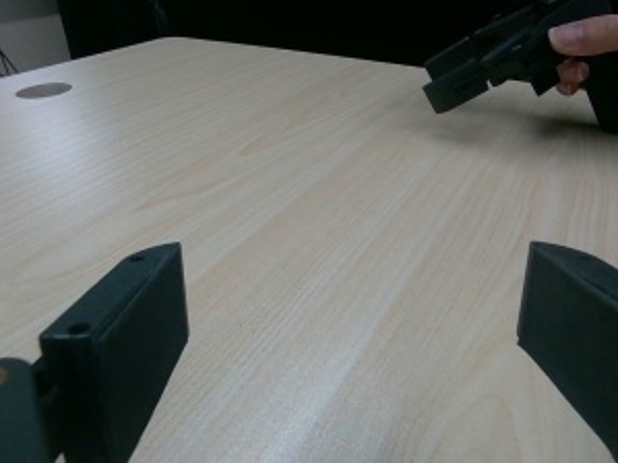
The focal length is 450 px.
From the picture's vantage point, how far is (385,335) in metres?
0.172

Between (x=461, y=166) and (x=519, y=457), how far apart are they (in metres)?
0.195

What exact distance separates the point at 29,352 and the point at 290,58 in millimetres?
439

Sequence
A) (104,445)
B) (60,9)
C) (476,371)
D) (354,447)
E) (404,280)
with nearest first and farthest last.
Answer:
(104,445)
(354,447)
(476,371)
(404,280)
(60,9)

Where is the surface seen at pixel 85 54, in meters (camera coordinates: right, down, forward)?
(-0.690, -0.547, 1.391)

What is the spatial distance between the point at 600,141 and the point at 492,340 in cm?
23.1

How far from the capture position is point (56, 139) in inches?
13.18

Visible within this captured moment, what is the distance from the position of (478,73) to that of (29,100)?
390 mm

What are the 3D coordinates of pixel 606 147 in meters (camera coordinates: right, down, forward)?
(0.209, -0.059, 0.310)

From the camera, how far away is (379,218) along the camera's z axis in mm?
240

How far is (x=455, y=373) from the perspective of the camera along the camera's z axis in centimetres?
15.7

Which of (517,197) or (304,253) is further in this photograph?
(517,197)

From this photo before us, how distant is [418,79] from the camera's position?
448 millimetres

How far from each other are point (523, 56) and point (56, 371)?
29.5 centimetres

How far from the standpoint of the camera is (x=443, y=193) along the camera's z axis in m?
0.261

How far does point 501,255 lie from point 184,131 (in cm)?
24.5

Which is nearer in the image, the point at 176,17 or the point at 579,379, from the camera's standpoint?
the point at 579,379

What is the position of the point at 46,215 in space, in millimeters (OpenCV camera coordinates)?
(-144, -8, 246)

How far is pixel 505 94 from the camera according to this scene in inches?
16.04

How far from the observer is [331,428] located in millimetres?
141

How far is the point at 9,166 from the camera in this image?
0.298 meters

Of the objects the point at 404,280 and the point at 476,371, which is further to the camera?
the point at 404,280

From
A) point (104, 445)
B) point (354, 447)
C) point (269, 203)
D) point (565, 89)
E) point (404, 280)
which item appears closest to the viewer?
point (104, 445)
